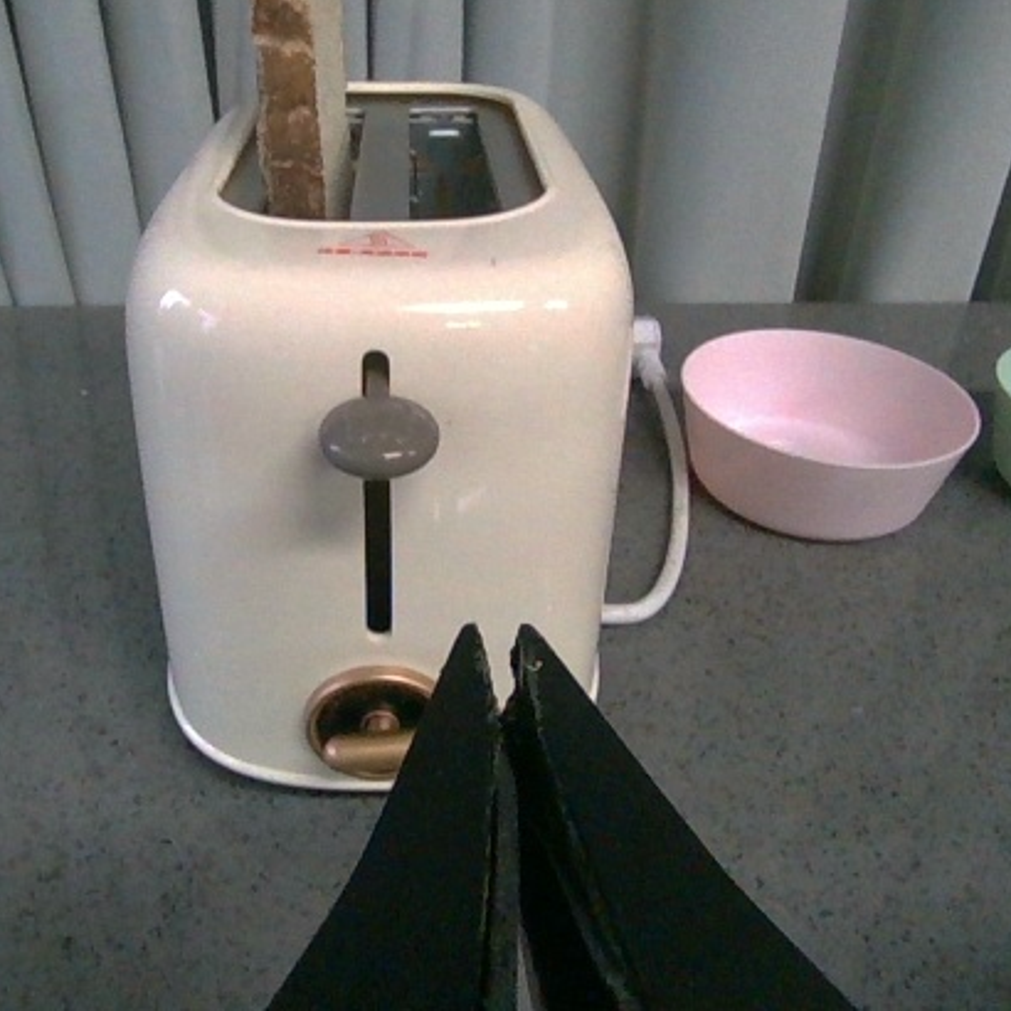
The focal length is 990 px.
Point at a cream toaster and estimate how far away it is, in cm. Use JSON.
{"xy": [380, 422], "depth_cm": 19.4}
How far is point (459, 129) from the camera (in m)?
0.370
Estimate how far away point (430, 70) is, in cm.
51.0
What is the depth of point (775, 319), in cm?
58.3
